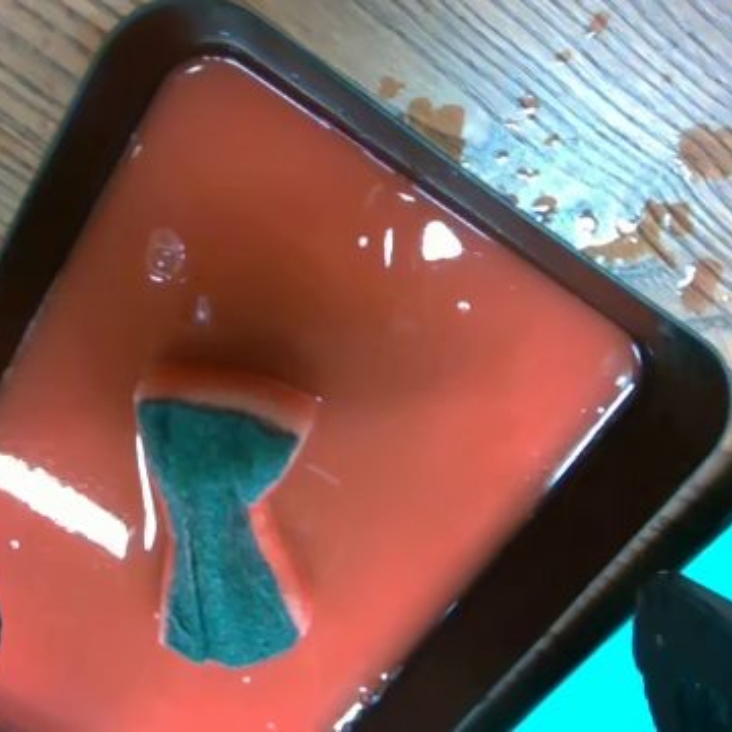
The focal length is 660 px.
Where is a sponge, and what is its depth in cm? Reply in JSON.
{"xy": [222, 417], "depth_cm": 18.8}
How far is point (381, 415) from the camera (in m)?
0.214
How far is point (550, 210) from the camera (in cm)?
19.9
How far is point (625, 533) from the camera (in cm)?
18.7
